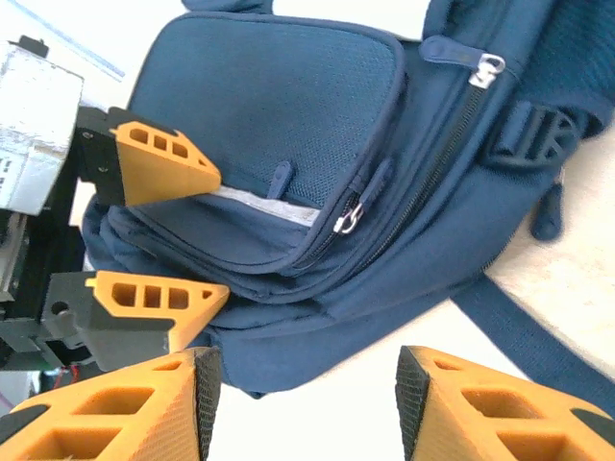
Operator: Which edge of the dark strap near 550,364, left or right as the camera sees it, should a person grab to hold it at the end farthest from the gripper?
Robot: right
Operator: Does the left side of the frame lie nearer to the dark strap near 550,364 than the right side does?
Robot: no
